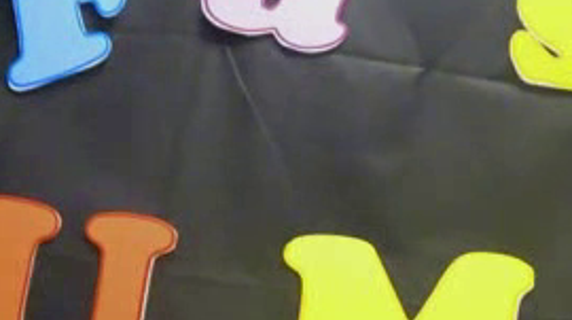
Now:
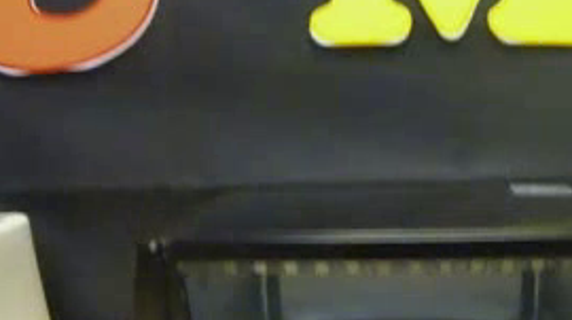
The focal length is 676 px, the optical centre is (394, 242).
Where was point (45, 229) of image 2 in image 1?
out of view
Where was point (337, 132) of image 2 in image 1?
out of view
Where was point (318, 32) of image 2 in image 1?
out of view
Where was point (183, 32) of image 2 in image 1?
out of view
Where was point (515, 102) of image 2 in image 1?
out of view
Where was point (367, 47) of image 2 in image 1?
out of view
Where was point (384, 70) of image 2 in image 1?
out of view
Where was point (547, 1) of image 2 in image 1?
out of view
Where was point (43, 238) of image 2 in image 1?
out of view
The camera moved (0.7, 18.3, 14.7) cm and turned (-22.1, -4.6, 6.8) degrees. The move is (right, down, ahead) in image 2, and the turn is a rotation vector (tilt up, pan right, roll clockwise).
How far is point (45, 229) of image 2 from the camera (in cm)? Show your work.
Same point in image 1: out of view, so can't triangulate
Depth: about 69.4 cm
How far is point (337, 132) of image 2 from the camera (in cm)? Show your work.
Same point in image 1: out of view, so can't triangulate
Depth: about 68.9 cm
